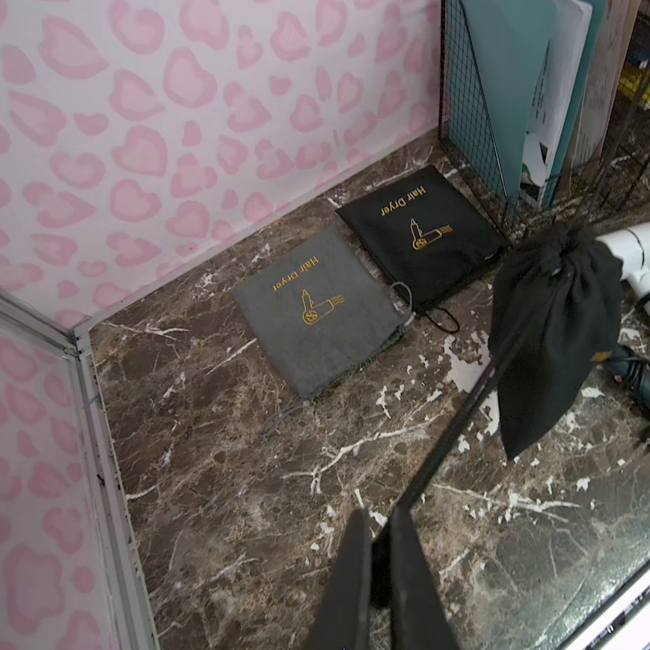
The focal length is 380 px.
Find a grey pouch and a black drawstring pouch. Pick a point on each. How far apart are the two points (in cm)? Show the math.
Grey pouch: at (318, 310), depth ≈ 60.0 cm
Black drawstring pouch: at (433, 245), depth ≈ 62.8 cm
Offset across the image ≈ 21.4 cm
Depth offset = 62.8 − 60.0 = 2.8 cm
Straight-line distance = √(offset across the image² + depth offset²) = √(21.4² + 2.8²) = 21.6 cm
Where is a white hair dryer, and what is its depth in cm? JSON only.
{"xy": [639, 245], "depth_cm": 51.6}
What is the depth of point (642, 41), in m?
0.511
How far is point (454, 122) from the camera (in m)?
0.669
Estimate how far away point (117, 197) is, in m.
0.574
